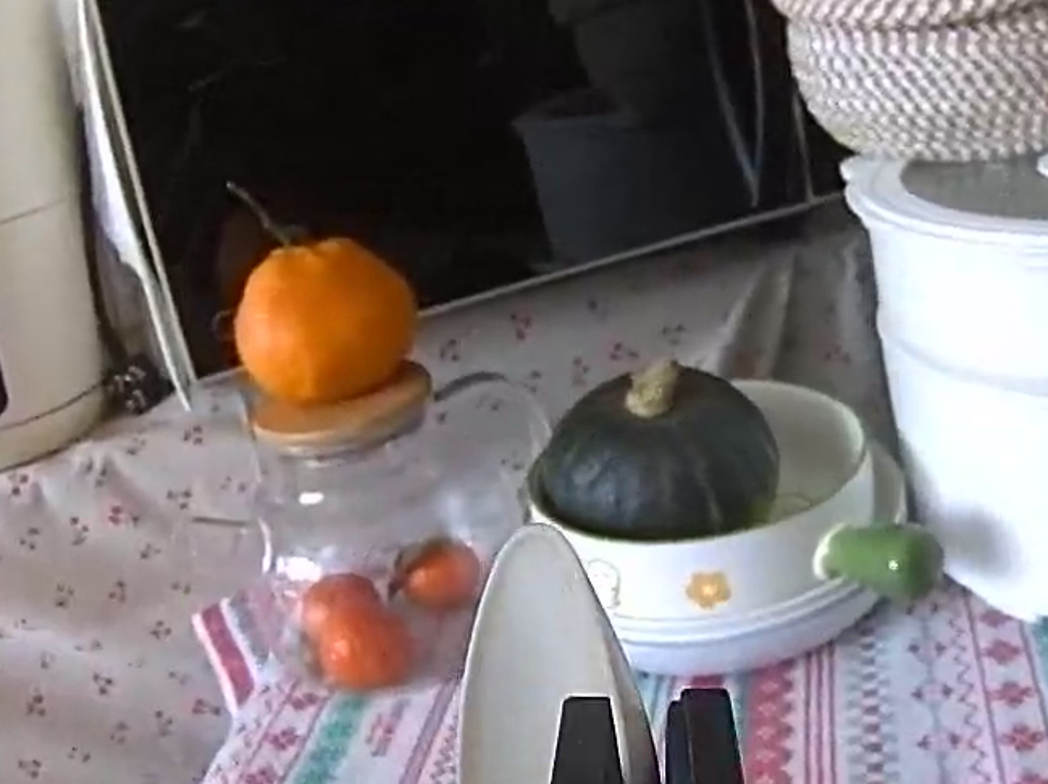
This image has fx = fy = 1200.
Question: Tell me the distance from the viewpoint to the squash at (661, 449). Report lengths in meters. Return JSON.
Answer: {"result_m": 0.498}

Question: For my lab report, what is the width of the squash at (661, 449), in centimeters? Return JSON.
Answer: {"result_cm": 10.2}

